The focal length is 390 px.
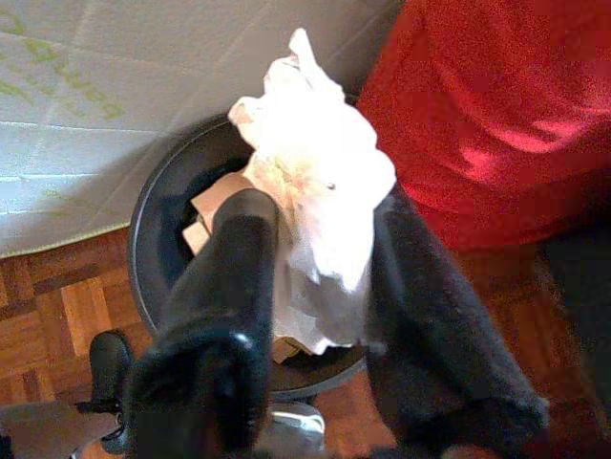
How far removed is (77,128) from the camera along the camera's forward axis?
335 mm

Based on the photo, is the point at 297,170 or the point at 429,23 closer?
the point at 297,170

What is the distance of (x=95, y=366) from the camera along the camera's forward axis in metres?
0.624

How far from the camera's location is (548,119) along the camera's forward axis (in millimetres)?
208

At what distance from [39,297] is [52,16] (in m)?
0.605

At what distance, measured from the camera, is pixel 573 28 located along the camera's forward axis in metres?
0.152

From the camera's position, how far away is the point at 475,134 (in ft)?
0.822

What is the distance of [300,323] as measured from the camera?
88 mm

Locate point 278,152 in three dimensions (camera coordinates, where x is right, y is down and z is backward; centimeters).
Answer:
(-0.6, -1.6, -8.4)

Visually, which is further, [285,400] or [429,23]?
[285,400]

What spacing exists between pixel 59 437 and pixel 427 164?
1.571ft

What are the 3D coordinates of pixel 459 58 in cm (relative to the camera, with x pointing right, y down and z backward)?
(8.1, -8.8, -20.0)

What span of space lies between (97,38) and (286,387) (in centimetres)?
33.4

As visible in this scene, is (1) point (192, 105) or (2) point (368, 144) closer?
(2) point (368, 144)

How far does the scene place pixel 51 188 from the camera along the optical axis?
0.431 metres

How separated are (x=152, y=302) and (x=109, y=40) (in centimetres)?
24.7

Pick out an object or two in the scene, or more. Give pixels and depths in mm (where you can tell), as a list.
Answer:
- crumpled white paper wad (320,153)
- black round waste bin (153,215): 402 mm

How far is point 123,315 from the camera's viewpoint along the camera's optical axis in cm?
64.4
